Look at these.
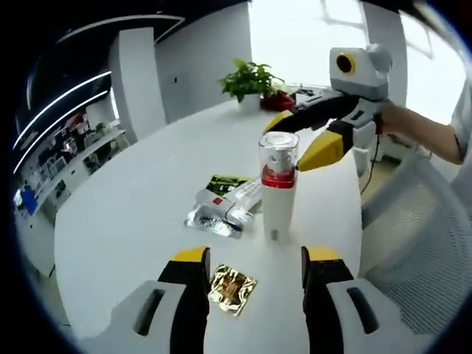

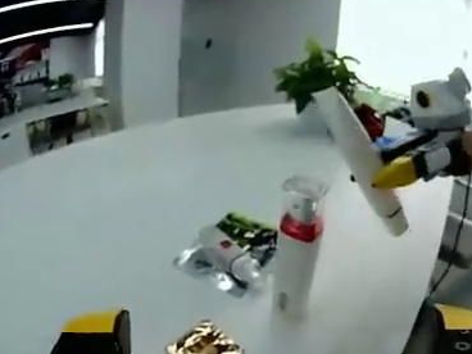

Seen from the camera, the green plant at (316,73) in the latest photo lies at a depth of 0.98 m.
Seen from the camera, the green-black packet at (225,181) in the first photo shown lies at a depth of 0.37 m.
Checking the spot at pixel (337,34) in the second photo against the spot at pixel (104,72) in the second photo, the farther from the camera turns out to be the spot at pixel (104,72) in the second photo.
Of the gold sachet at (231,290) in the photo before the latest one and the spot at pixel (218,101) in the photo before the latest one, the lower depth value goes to the gold sachet at (231,290) in the photo before the latest one.
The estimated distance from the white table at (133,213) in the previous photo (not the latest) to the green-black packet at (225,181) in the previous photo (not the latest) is 0.26 m.
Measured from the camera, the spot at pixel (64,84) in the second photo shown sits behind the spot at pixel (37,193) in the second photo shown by 3.54 m.
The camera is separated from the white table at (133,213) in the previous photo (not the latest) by 0.31 m.
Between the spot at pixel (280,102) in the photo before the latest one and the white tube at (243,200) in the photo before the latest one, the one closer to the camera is the white tube at (243,200) in the photo before the latest one.
